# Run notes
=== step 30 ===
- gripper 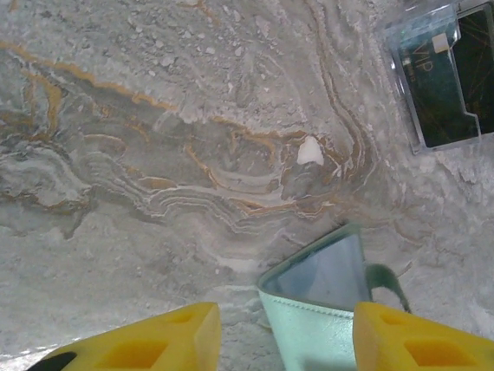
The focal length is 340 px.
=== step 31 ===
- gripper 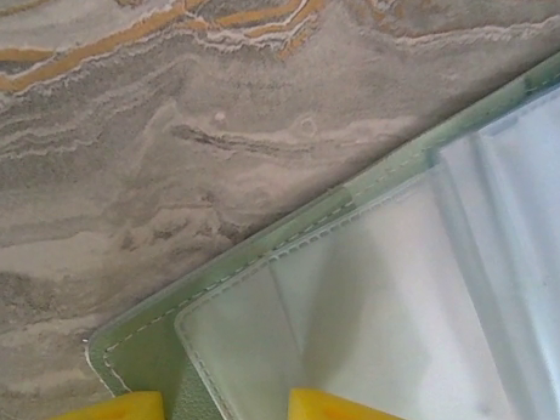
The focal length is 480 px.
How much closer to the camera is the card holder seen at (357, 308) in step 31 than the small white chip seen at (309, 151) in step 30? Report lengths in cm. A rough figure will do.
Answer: 11
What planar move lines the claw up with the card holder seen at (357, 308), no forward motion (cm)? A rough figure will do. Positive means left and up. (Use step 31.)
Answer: [-3, 1]
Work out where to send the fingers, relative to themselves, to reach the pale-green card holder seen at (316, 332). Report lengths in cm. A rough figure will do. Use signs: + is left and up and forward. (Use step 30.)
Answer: [-2, -7, 6]
